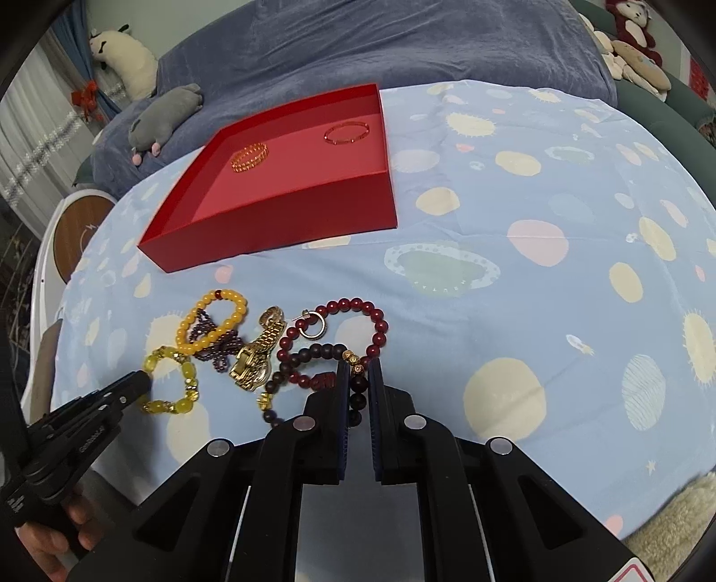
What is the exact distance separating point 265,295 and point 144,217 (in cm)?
36.4

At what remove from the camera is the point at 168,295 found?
223 millimetres

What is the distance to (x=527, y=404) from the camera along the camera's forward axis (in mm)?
117

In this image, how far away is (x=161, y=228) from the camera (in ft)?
0.759

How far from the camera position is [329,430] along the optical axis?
0.077 m

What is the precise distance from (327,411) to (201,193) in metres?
0.332

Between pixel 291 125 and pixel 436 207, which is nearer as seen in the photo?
pixel 436 207

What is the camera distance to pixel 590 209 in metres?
0.166

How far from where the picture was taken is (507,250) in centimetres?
16.5

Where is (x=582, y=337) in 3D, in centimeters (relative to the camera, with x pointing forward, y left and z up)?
(12.4, -13.1, -2.1)

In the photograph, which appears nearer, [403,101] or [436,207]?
[436,207]

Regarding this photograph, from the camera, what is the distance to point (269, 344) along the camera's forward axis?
16.7 cm

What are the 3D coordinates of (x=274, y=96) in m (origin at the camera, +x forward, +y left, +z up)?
(0.701, 0.280, 0.679)

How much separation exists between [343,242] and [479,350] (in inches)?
4.65

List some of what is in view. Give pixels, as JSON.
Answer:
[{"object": "dark brown bead bracelet", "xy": [322, 349]}, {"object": "gold ring", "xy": [313, 324]}, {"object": "dark red bead bracelet", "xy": [353, 308]}]

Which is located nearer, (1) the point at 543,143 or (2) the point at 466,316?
(2) the point at 466,316

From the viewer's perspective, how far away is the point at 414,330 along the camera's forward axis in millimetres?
154

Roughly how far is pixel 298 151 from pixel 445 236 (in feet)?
0.743
